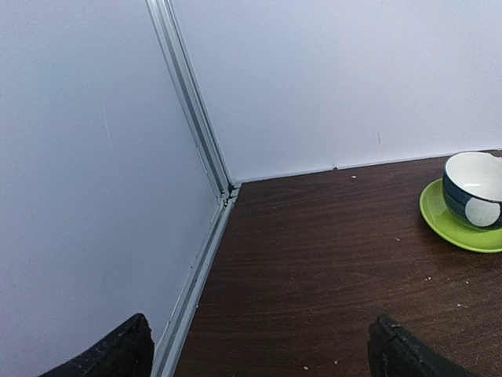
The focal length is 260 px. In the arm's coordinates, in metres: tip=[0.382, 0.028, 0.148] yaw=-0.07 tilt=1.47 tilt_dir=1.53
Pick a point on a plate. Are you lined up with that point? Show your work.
Plate: pixel (474, 239)
Spot straight below the gripper: below the image
Offset right in the image ≈ 0.223 m
Offset up in the image ≈ 0.122 m
Image right, in the arm's axes = (cos(yaw), sin(yaw)) = (cos(-0.07), sin(-0.07)) = (0.998, -0.070)
Image up, in the arm's axes = (-sin(yaw), cos(yaw)) = (0.070, 0.998)
Move = offset right · image right + offset up · image up = 0.223 · (0.998, -0.070) + 0.122 · (0.070, 0.998) = (0.231, 0.106) m
New position = tip + move = (0.382, 0.028) + (0.231, 0.106) = (0.613, 0.134) m
Length of the move = √(0.231² + 0.106²) = 0.254 m
Lined up (within 0.02 m)? 0.254 ≥ 0.02, so no
